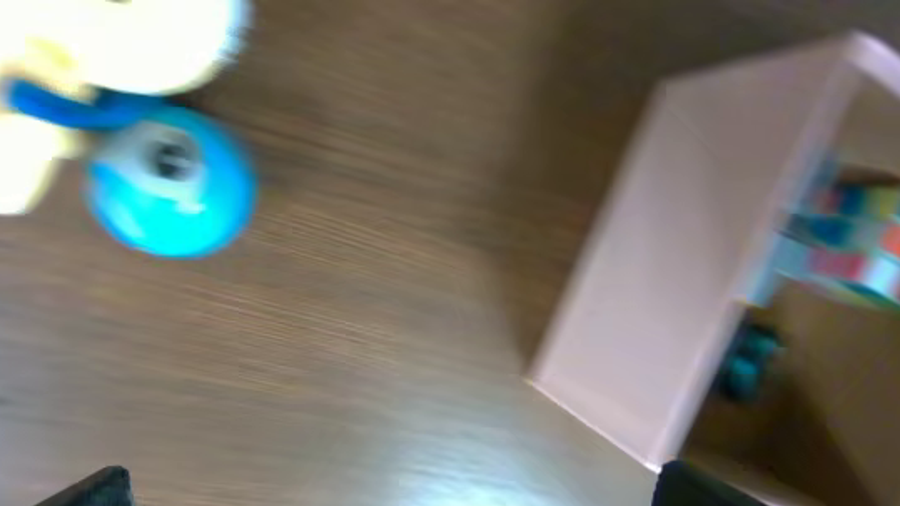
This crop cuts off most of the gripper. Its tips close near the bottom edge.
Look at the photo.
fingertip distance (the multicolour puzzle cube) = 33.9 cm.
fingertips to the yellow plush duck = 15.9 cm.
